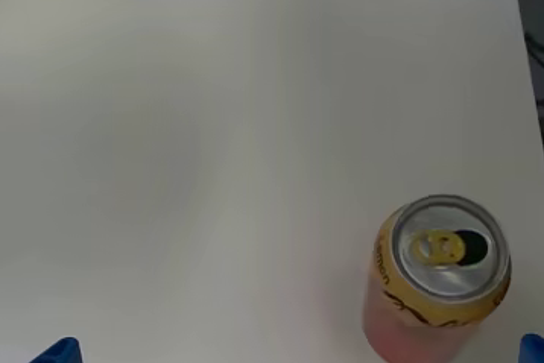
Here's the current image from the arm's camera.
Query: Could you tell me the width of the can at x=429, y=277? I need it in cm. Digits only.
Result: 6.1
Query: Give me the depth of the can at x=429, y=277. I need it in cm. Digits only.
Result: 26.9
